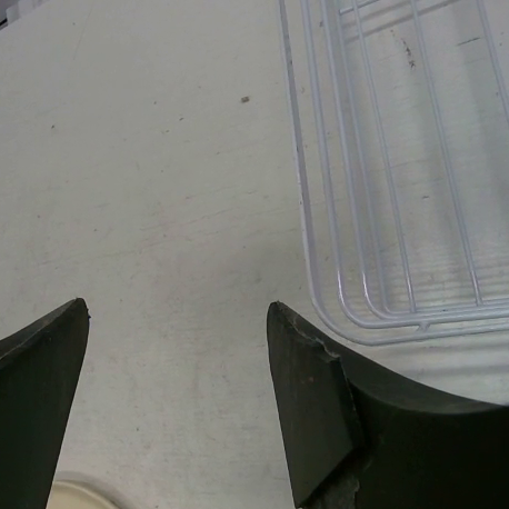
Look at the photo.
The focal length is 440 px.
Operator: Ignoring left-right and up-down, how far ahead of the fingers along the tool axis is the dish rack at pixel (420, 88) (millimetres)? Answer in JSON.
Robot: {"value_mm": 171}
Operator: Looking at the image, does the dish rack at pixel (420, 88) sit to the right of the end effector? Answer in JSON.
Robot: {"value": true}
